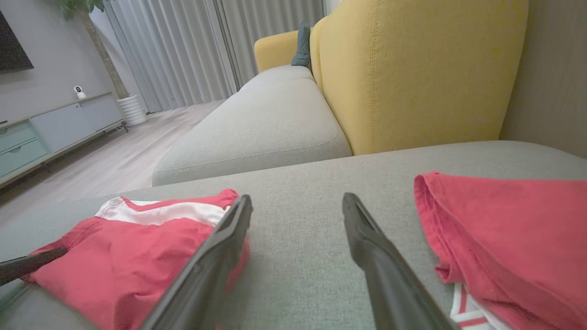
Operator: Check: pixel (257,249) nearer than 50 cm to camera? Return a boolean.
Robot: true
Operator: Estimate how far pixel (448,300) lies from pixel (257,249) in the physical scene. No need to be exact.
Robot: 16 cm
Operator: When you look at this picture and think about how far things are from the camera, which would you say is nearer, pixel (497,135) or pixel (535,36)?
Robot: pixel (535,36)
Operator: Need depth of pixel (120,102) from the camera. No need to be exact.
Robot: 282 cm
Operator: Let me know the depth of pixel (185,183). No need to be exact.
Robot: 42 cm
